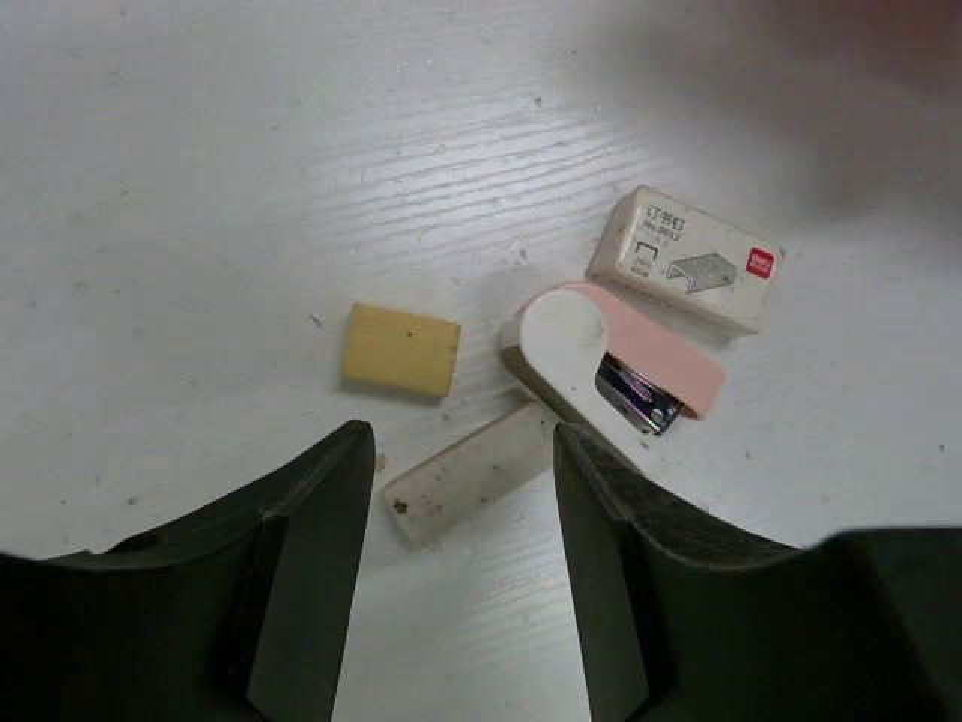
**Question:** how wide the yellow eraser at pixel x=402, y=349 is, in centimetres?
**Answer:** About 2.2 cm.

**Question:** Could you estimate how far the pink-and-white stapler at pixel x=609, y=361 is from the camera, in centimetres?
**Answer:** About 18.4 cm.

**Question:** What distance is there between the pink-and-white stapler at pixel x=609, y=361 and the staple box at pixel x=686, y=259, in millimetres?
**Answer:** About 39 mm.

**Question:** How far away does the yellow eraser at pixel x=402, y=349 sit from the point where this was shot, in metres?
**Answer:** About 0.172 m.

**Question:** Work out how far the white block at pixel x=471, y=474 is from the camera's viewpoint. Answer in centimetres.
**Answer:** About 18.0 cm.

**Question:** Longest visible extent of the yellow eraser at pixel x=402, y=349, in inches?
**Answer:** About 1.2 in.

